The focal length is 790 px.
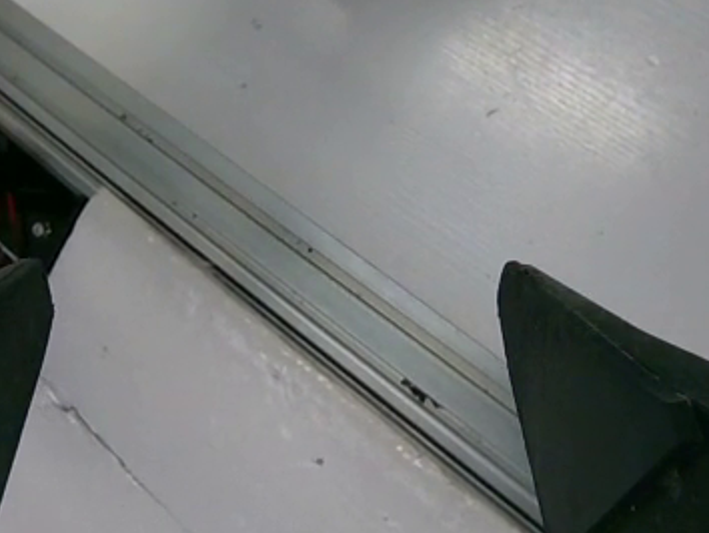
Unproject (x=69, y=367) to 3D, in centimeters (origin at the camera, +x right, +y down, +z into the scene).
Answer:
(-20.2, 7.1, 55.5)

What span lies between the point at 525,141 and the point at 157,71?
0.837ft

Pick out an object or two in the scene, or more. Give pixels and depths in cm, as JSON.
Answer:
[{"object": "metal rail", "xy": [247, 235], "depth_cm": 50.1}]

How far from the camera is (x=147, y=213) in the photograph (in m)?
0.536

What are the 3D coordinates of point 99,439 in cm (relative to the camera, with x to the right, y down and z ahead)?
(-17.8, 12.0, 55.1)

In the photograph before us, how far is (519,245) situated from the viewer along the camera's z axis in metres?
0.423

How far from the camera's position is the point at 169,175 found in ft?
1.723

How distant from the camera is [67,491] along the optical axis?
0.564 meters

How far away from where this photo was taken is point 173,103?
515 mm

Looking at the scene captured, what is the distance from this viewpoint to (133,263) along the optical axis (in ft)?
1.715

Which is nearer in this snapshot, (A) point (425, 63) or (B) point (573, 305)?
(B) point (573, 305)

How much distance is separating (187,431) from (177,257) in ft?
0.366

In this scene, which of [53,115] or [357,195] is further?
[53,115]

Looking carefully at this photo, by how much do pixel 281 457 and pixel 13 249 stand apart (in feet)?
0.859

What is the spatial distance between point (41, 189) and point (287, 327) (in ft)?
0.721

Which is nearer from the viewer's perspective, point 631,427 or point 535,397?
point 631,427

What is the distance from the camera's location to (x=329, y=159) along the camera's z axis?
468 millimetres

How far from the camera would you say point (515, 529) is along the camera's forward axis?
42.7 centimetres
